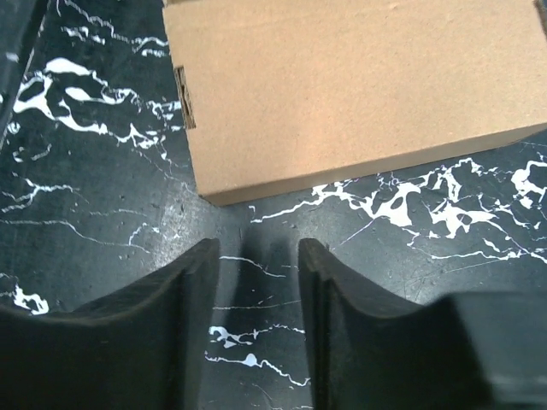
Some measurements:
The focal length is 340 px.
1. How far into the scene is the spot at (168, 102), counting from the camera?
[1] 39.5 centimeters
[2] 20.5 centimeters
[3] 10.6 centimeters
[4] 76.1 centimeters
2
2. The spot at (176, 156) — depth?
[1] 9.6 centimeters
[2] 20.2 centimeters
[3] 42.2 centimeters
2
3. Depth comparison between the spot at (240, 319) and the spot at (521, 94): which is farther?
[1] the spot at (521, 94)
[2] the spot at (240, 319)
2
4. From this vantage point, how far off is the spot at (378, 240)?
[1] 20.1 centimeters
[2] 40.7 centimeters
1
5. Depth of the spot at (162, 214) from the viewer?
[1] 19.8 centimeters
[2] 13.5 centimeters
1
